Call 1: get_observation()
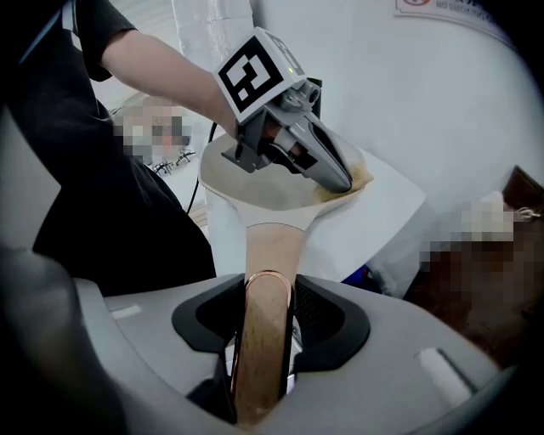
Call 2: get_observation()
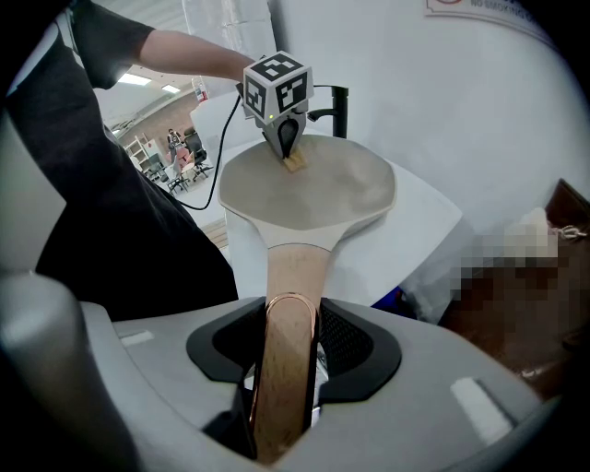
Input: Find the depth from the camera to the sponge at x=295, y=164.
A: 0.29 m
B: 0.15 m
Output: A
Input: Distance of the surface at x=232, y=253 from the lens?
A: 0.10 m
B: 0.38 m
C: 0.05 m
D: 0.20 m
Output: D
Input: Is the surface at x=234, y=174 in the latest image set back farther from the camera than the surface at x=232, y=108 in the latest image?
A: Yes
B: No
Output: B
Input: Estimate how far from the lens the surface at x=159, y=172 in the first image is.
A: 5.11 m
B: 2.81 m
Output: B
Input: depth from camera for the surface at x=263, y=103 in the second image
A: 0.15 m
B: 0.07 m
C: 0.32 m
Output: A
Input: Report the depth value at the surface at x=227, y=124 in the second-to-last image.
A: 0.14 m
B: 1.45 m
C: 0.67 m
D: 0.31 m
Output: A
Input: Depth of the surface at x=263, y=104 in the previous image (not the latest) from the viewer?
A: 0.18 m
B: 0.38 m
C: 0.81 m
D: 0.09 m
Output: D
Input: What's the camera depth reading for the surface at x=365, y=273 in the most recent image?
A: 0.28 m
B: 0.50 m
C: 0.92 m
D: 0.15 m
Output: D
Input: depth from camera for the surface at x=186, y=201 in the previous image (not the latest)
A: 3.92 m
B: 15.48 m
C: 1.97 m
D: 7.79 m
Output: C
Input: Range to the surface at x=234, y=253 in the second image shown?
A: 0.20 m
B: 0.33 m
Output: A
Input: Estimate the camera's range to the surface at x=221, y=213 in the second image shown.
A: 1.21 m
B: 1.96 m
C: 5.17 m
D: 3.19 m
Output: B
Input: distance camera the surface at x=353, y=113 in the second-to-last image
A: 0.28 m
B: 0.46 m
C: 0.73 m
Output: A
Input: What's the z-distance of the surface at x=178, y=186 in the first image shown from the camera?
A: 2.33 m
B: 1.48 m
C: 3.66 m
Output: A
